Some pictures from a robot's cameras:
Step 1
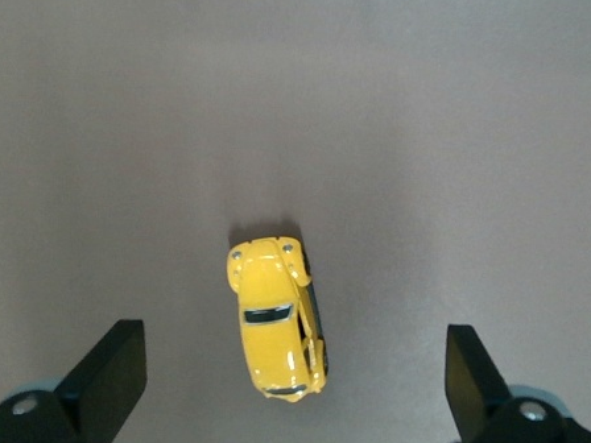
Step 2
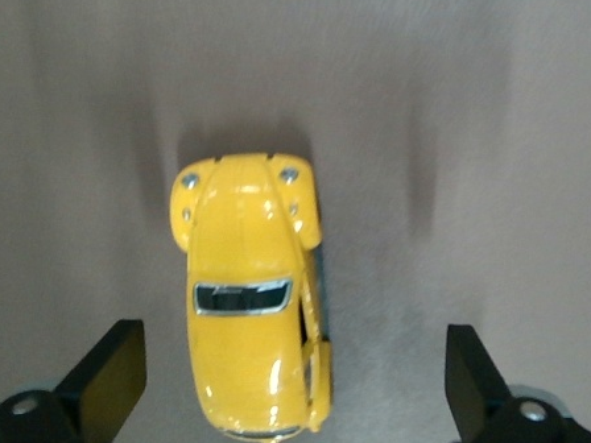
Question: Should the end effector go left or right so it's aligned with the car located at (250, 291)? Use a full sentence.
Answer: Relative to the end effector, the car located at (250, 291) falls on the left.

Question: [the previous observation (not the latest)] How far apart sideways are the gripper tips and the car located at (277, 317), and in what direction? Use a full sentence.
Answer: To be in line with the car located at (277, 317), the fingertips should slide 0.020 meters left.

